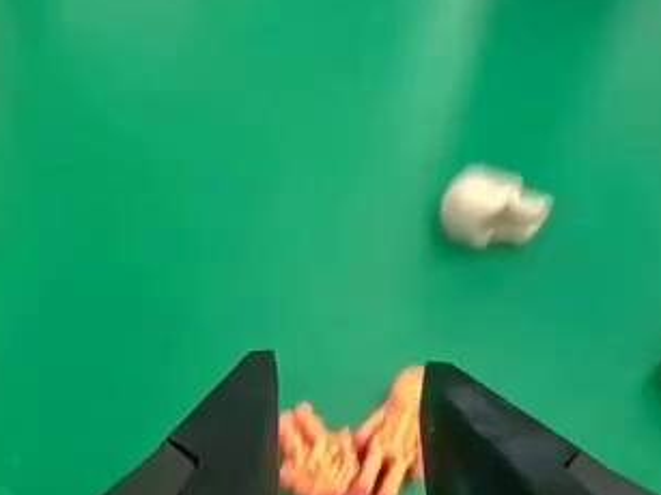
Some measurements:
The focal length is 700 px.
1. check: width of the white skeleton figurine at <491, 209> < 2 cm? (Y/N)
N
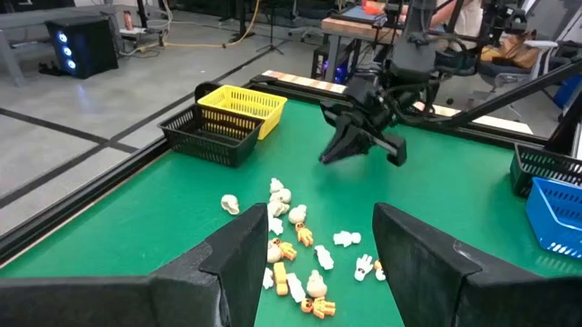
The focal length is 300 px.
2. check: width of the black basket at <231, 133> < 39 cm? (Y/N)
Y
